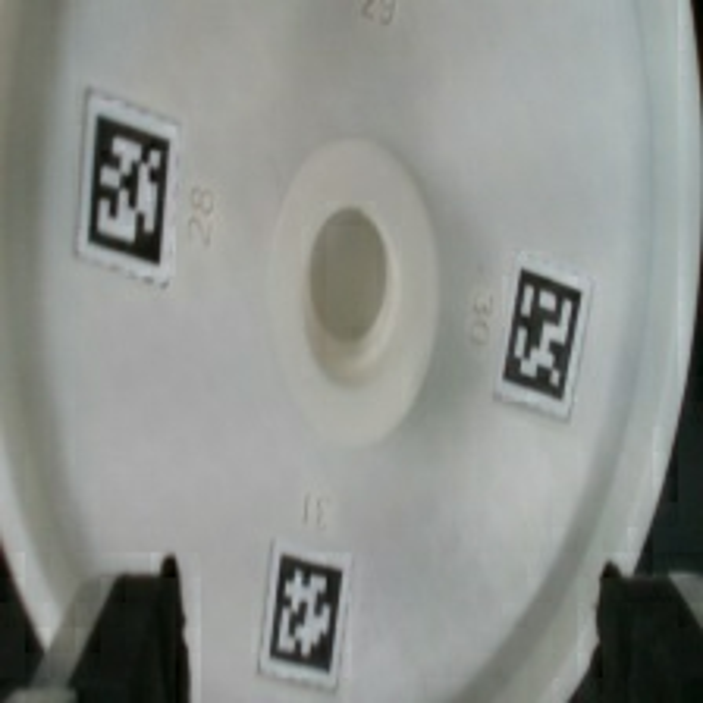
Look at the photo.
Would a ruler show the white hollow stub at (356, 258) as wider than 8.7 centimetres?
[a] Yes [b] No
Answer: b
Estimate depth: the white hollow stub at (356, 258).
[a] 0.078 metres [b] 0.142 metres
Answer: b
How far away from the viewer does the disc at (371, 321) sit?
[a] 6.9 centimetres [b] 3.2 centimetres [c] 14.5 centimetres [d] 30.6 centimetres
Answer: c
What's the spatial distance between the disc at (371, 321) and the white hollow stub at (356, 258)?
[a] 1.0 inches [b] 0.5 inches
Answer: b
